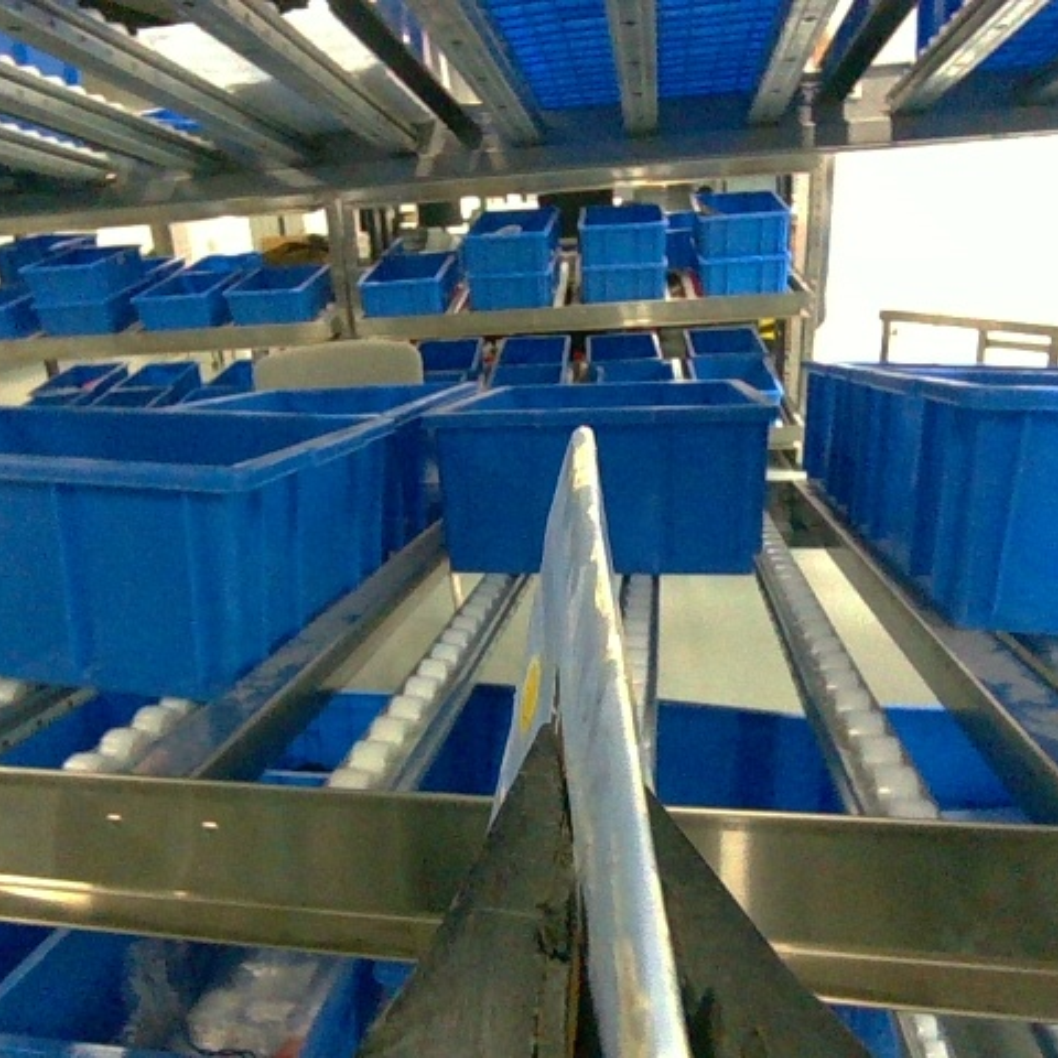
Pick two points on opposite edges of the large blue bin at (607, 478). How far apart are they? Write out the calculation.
Actual size ~ 30.5 cm
Endpoints: (441, 478), (763, 478)
Size in pixels = 763 - 441 = 322 px
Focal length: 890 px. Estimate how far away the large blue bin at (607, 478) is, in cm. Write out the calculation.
Depth = focal length * actual size / size in pixels = 890 * 30.5 / 322 = 84.3 cm
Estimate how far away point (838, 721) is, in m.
0.59
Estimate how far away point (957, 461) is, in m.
0.66
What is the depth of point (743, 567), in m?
0.85
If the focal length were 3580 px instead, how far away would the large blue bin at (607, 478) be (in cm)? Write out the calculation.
Depth = focal length * actual size / size in pixels = 3580 * 30.5 / 322 = 339.1 cm
